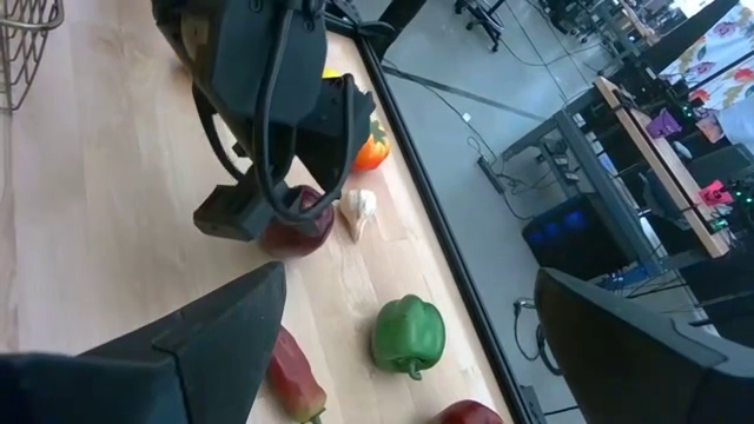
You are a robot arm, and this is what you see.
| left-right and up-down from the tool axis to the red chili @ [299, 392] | 8.3 cm to the left, 21.2 cm down |
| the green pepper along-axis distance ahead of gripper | 24.3 cm |
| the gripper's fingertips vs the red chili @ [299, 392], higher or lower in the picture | higher |
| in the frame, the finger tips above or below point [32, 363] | above |
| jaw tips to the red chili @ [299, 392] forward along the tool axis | 16.4 cm |
